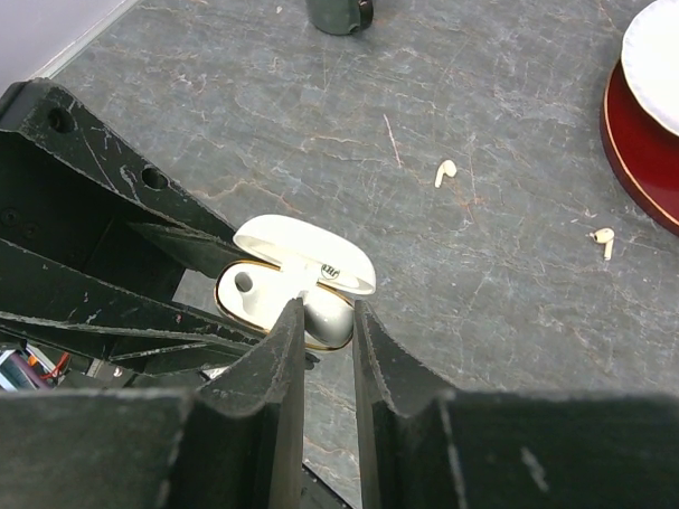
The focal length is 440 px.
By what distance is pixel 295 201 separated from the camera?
1.523 feet

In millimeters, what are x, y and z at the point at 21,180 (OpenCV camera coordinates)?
(-101, -23, 137)

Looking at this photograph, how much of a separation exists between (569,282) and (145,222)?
40.7 centimetres

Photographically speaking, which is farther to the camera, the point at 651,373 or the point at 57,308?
the point at 651,373

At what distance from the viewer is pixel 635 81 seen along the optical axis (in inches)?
17.85

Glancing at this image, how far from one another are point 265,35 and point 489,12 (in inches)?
10.95

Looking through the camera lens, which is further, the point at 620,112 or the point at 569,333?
the point at 620,112

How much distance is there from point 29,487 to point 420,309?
41.2 centimetres

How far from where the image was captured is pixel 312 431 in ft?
1.303

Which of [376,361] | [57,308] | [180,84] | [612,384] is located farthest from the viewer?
[180,84]

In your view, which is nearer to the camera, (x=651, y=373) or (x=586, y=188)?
(x=651, y=373)

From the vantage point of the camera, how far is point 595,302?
1.403ft

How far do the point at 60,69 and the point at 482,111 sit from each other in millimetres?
506

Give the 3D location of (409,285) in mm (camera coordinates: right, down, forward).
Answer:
(70, 31, 435)

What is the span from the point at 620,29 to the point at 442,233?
352 mm

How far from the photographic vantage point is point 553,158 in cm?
47.5

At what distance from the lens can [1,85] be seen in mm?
545

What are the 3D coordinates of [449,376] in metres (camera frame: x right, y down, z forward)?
(0.102, 0.114, 0.409)

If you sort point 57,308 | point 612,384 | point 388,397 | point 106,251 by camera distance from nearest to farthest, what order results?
1. point 388,397
2. point 57,308
3. point 106,251
4. point 612,384

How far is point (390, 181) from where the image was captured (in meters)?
0.469

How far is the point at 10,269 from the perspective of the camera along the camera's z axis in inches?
4.82

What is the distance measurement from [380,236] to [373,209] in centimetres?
3.1

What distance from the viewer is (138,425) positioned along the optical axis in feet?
0.107
